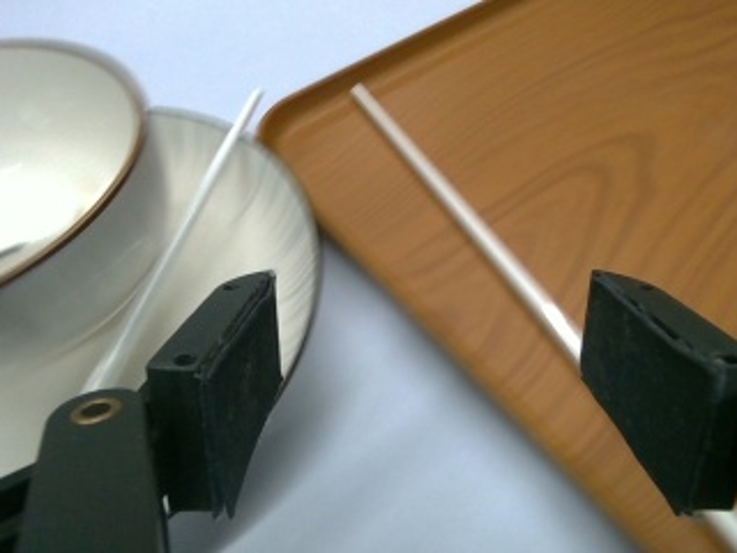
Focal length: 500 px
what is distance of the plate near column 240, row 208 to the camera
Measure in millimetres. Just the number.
206
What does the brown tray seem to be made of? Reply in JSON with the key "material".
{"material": "wood or a wood-look material"}
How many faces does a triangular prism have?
A triangular prism has five faces.
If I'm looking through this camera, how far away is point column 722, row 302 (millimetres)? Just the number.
184
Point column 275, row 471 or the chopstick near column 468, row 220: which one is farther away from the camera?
chopstick near column 468, row 220
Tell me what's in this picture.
A black two-jaw gripper is over a pale surface with a light-coloured bowl, a wider dish beneath it, a brown wood-grain tray and two thin white sticks.
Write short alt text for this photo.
Black gripper jaws above pale dishes and a brown tray, with a thin white stick on each side.
